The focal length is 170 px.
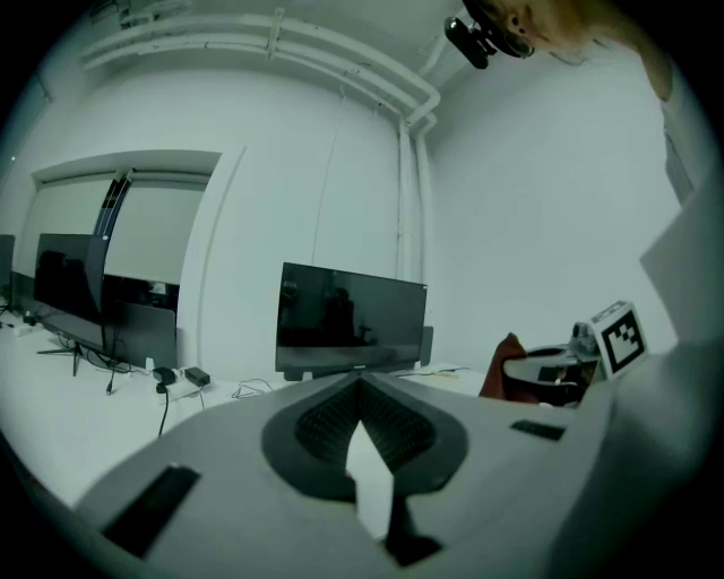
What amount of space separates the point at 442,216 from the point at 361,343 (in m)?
1.202

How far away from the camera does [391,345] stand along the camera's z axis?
68.9 cm

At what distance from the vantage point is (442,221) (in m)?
1.235

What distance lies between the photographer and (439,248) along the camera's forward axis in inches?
48.80

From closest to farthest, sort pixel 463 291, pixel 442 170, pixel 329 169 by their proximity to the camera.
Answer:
pixel 329 169
pixel 463 291
pixel 442 170

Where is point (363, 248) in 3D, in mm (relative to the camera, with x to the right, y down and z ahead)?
(18, -236, 943)

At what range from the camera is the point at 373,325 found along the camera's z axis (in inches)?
25.71

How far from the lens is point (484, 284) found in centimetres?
91.1

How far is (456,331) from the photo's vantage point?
103.2 centimetres

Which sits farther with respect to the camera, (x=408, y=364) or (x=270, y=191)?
(x=408, y=364)

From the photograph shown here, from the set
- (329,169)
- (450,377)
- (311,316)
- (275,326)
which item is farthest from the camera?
(329,169)

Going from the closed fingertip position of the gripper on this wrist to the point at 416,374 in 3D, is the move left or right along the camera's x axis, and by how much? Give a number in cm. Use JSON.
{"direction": "right", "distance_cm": 28.8}

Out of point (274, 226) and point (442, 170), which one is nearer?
point (274, 226)

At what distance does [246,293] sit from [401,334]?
68.9 centimetres

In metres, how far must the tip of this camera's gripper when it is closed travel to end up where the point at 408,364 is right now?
0.881

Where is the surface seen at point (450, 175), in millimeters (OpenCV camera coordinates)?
(764, -969, 1190)

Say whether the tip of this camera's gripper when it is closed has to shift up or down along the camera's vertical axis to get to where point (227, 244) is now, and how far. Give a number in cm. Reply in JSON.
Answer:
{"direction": "up", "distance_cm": 25.1}

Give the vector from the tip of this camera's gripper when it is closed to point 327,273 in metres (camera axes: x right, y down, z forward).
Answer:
(-0.121, -0.112, 0.470)

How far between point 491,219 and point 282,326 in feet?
4.225

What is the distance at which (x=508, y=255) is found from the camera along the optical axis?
2.611 feet

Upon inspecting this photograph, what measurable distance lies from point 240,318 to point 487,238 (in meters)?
1.420

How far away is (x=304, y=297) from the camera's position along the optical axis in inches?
21.62

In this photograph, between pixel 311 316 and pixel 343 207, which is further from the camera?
pixel 343 207

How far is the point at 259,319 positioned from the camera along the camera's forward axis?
0.676 meters

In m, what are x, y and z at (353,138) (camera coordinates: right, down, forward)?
(-0.048, -1.058, 0.961)

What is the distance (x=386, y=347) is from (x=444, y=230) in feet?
3.437

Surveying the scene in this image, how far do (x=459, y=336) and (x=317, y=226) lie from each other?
108.3 cm
